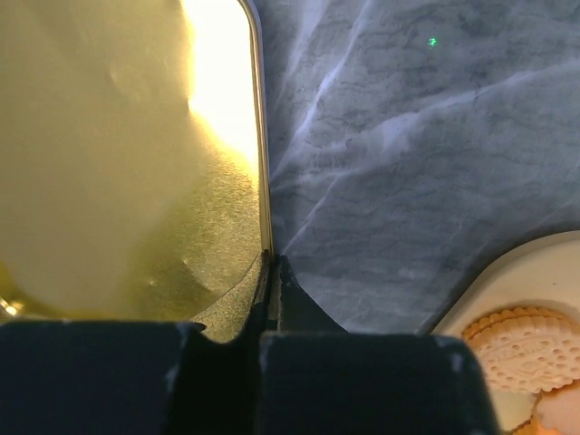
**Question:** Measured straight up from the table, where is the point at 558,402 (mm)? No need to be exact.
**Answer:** Its height is 16 millimetres.

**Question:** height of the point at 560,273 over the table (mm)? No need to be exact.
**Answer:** Its height is 0 millimetres.

